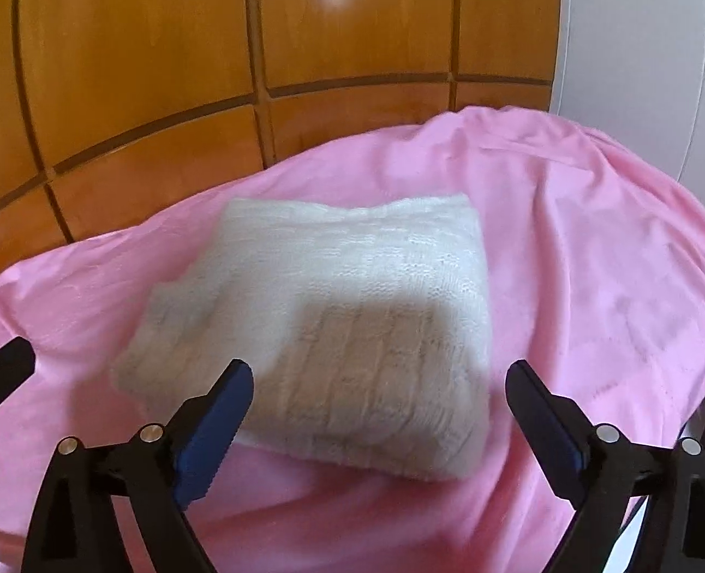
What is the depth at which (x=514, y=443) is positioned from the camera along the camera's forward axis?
0.564 ft

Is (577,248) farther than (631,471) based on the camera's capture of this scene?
Yes

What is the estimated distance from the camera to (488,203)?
0.387 metres

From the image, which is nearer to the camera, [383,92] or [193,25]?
[193,25]

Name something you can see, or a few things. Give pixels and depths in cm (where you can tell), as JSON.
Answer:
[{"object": "white wall", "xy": [653, 46]}, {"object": "garment", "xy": [336, 308], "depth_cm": 18.4}]

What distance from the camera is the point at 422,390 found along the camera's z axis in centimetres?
14.8

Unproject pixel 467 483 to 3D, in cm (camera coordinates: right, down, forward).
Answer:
(6.3, 11.3, 16.1)

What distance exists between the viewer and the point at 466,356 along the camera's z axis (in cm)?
16.4

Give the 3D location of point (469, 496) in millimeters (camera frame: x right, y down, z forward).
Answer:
(63, 119, 154)

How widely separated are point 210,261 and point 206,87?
0.336 meters

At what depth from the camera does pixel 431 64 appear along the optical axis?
1.653 ft

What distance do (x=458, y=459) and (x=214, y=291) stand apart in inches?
6.61

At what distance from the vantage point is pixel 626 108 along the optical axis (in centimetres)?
50.7

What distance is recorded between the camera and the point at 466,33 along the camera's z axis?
478mm

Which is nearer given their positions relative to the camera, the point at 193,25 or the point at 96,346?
the point at 96,346

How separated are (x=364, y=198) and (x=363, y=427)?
12.88 inches

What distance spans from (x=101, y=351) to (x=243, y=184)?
11.80 inches

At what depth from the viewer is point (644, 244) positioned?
12.50 inches
